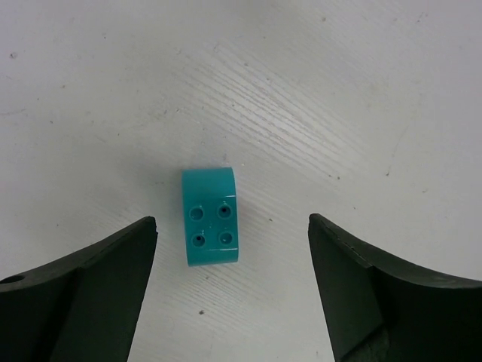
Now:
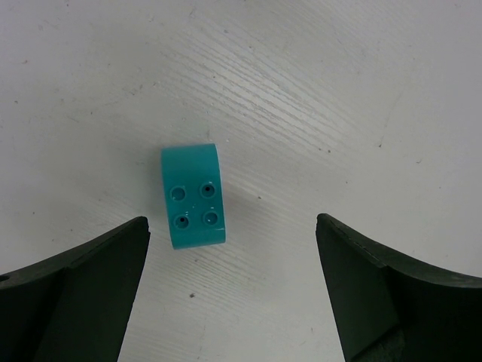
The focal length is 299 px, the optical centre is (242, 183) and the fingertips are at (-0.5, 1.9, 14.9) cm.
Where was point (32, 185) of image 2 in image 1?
[58, 199]
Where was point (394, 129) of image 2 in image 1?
[401, 159]
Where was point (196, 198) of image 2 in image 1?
[213, 219]
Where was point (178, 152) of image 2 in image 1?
[197, 174]
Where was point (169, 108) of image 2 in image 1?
[190, 133]
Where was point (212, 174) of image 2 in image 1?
[228, 196]
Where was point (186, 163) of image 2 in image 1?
[205, 185]
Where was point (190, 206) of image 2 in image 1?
[207, 226]
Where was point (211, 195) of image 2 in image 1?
[227, 216]
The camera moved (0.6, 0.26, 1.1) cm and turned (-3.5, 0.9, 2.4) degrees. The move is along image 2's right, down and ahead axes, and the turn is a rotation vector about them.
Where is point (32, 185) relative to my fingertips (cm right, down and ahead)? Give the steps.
In image 1: (58, 199)
Lens distortion: small
With the camera's turn undone = (58, 199) rotated by (3.5, -0.9, -2.4) degrees = (52, 189)
Disparity in x = 52 - 32 = 20 px
Pixels from centre = 52 - 242 = -190 px
Depth = (focal length · move right - pixels from centre · move ahead) / disparity = (299 · 0.6 - (-190) · 1.1) / 20 = (179.4 - (-209)) / 20 = 388.4 / 20 = 19.4 cm
Right of the camera ≈ -13.9 cm
Down from the camera ≈ 0.1 cm
Offset = (right, down, depth) - fingertips = (-13.9, 0.1, 19.4) - (-0.5, 1.9, 14.9) = (-13.4, -1.8, 4.5) cm
Would closing now pinch that exact spot? no
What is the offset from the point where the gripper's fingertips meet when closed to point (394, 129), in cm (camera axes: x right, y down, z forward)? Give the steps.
In image 1: (401, 159)
Lens distortion: small
With the camera's turn undone = (401, 159) rotated by (3.5, -0.9, -2.4) degrees = (395, 134)
Disparity in y = 134 - 129 = 5 px, too small to triangulate
Depth ≈ 22.0 cm
Right of the camera = (x - centre x) · depth / focal length = (394 - 242) · 22.0 / 299 = 11.2 cm
Down from the camera = (y - centre y) · depth / focal length = (129 - 183) · 22.0 / 299 = -4.0 cm
Offset = (right, down, depth) - fingertips = (11.2, -4.0, 22.0) - (-0.5, 1.9, 14.9) = (11.7, -5.9, 7.1) cm
Would closing now pinch that exact spot? no
